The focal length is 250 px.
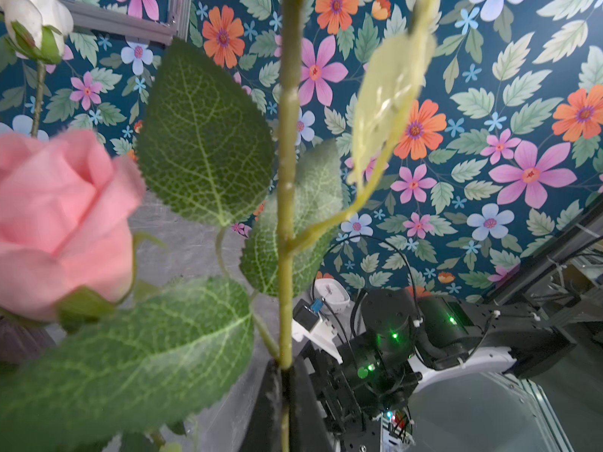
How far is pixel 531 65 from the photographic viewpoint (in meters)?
0.482

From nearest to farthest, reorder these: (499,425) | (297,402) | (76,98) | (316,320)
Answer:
(297,402)
(316,320)
(76,98)
(499,425)

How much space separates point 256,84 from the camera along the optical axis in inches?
25.79

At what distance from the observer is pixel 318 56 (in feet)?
1.907

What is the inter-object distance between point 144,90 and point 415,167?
717 millimetres

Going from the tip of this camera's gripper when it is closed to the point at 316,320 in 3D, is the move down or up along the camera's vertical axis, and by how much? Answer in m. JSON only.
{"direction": "down", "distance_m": 0.088}

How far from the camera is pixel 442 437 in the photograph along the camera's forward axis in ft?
1.804

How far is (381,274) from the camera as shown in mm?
773

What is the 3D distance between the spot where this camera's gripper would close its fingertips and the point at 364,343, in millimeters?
293

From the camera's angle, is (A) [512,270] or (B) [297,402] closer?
(B) [297,402]

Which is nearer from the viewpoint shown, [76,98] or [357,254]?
[76,98]

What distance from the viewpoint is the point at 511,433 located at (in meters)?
0.634

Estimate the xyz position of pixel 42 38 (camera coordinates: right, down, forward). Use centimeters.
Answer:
(-26.0, -17.7, 24.1)

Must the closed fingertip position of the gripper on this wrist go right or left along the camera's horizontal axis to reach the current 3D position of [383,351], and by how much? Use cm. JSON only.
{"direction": "right", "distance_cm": 11.0}

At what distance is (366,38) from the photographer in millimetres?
540

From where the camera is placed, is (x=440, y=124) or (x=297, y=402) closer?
(x=297, y=402)

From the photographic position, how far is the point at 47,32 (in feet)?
0.798

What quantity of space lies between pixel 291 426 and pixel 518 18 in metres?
0.676

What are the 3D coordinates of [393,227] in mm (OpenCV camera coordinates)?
(249, 5, 701)

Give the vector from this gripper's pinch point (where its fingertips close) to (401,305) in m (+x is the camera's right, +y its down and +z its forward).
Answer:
(0.128, 0.042, 0.225)

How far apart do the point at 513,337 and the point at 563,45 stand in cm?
47.7

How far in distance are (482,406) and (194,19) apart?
118.0cm

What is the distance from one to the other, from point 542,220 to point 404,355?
19.68 inches

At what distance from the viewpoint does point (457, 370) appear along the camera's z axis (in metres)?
0.433

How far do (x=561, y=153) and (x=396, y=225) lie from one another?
340mm

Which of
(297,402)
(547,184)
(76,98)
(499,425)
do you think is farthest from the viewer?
(499,425)

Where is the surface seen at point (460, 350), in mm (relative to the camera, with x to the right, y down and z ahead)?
(210, 155, 343)
